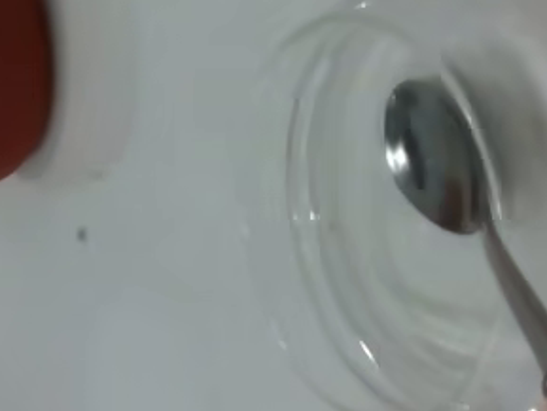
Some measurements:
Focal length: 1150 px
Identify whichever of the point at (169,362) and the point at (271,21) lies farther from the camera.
point at (169,362)
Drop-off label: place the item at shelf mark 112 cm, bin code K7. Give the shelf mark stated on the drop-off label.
112 cm
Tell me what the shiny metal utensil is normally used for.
eating, stirring or scooping food
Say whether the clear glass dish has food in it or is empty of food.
empty of food
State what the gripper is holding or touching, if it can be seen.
no gripper is visible
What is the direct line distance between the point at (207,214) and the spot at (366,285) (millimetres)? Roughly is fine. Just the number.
64
